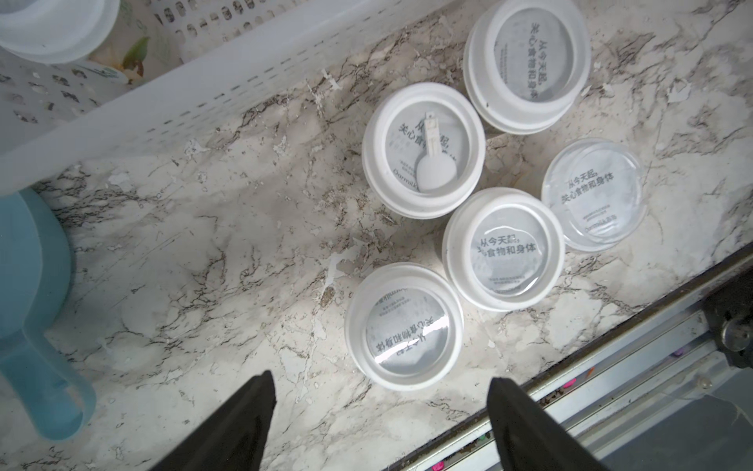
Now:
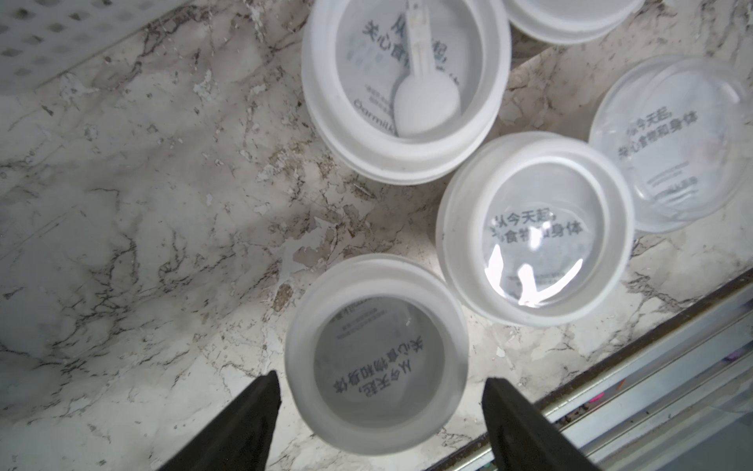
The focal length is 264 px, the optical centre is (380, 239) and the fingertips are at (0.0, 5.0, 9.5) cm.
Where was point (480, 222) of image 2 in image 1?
[469, 244]
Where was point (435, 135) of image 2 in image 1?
[441, 191]
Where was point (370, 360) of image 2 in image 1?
[399, 331]
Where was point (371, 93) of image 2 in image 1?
[403, 164]
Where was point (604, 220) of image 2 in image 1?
[548, 243]
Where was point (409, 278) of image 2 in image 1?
[425, 277]
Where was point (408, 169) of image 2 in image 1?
[424, 210]
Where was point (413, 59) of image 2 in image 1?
[429, 146]
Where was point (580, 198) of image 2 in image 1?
[533, 229]
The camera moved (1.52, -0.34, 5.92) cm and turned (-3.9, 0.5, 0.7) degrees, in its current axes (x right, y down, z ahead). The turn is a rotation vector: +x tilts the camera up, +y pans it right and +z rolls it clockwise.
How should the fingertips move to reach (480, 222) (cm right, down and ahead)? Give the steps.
In image 1: (469, 244)
Lens distortion: small, but non-square pixels can throw off triangulation
Depth ≈ 8.8 cm
Right of the camera = (x - centre x) · depth / focal length = (480 - 380) · 8.8 / 264 = 3.3 cm
Down from the camera = (y - centre y) · depth / focal length = (222 - 239) · 8.8 / 264 = -0.6 cm
From the fingertips = (right, down, depth) - fingertips = (3.3, -0.6, 8.8) - (0.0, 5.0, 9.5) = (3.3, -5.6, -0.7) cm
Is that point where the fingertips would close? no
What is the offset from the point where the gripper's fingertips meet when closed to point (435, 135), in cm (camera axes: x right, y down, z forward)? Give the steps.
In image 1: (441, 191)
Lens distortion: small
With the camera's turn undone = (441, 191) rotated by (3.9, -0.5, -0.7) degrees = (439, 172)
Parallax in y = 172 - 135 = 37 px
Pixels from centre = 172 - 239 = -67 px
Depth = (focal length · move down - pixels from centre · move ahead) / parallax = (264 · (-0.34) - (-67) · 5.92) / 37 = (-89.76 - (-396.64)) / 37 = 306.88 / 37 = 8.3 cm
Right of the camera ≈ 1.7 cm
Down from the camera ≈ -3.1 cm
From the fingertips = (right, down, depth) - fingertips = (1.7, -3.1, 8.3) - (0.0, 5.0, 9.5) = (1.7, -8.1, -1.2) cm
Is that point where the fingertips would close? no
